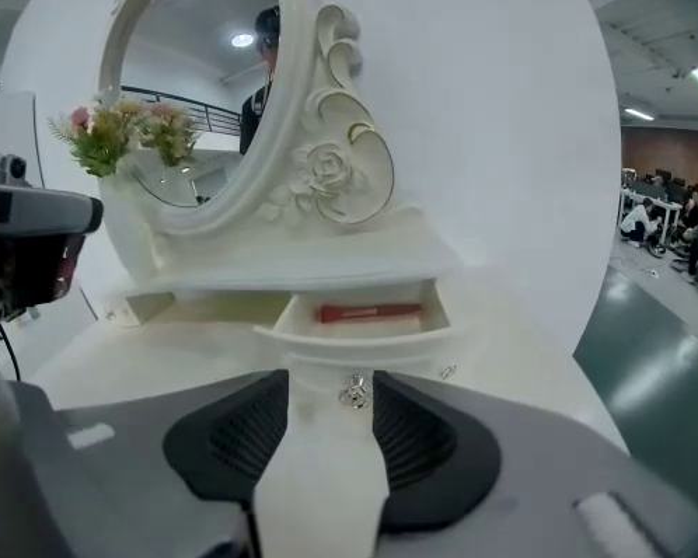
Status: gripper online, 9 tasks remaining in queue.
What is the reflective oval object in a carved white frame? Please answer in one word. Mirror
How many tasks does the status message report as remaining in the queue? The status message reports 9 tasks remaining in the queue.
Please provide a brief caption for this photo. Gripper facing a white vanity table
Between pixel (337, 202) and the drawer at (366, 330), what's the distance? Approximately 17.2 centimeters
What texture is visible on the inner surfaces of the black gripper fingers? A ridged, grid-like texture
